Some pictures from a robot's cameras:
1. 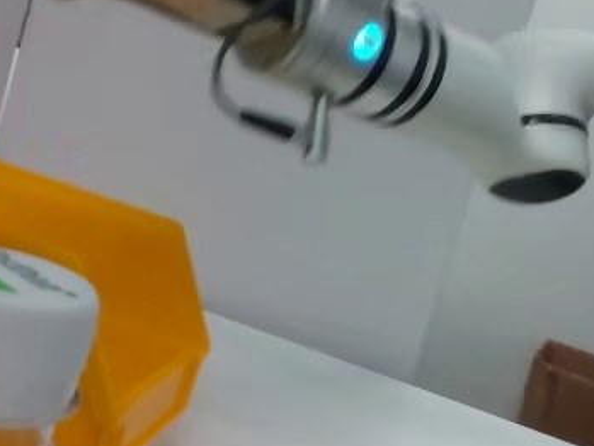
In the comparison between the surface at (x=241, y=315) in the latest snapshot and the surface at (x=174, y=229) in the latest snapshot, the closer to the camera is the surface at (x=174, y=229) in the latest snapshot.
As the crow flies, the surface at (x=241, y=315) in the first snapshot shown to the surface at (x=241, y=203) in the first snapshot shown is 9.6 cm.
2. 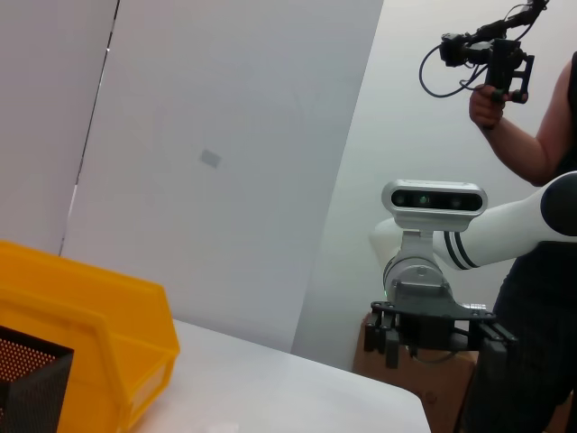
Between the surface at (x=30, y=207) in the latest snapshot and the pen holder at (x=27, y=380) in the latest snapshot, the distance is 49.3 cm.
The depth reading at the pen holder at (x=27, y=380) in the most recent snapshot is 32.9 cm.
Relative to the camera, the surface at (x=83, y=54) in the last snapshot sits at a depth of 80.0 cm.
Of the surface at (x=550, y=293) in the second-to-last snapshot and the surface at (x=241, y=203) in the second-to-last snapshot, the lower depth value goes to the surface at (x=241, y=203) in the second-to-last snapshot.
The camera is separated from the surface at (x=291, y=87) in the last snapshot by 84.1 cm.
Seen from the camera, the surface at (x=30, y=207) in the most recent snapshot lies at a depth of 76.7 cm.
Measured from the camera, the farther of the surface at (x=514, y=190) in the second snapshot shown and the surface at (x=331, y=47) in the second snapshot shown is the surface at (x=514, y=190) in the second snapshot shown.
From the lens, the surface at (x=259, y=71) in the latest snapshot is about 84.2 cm away.
